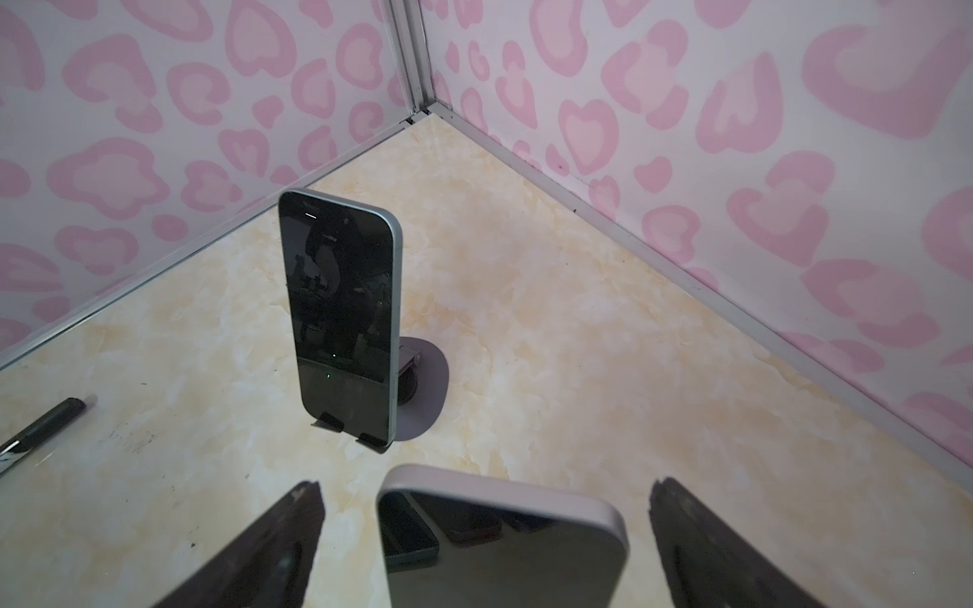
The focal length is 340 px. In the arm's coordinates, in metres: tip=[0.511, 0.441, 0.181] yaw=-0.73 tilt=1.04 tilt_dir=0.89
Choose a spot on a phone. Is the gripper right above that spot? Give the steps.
Phone: at (505, 548)
Spot straight below the gripper: (484, 500)
Error right in the picture: about 0.005 m
Error up in the picture: about -0.010 m
Picture right, in the arm's axes = (cos(yaw), sin(yaw)) = (cos(-0.73), sin(-0.73)) = (0.745, -0.667)
Picture up, in the arm's axes = (-sin(yaw), cos(yaw)) = (0.667, 0.745)
Move = error right * picture right + error up * picture up = 0.005 * (0.745, -0.667) + (-0.010) * (0.667, 0.745) = (-0.003, -0.011) m
Target = tip + move = (0.511, 0.441) + (-0.003, -0.011) = (0.508, 0.430) m
Distance to move = sqrt((-0.003)^2 + (-0.011)^2) = 0.011 m
Lined up (within 0.02 m)? 0.011 < 0.02, so yes
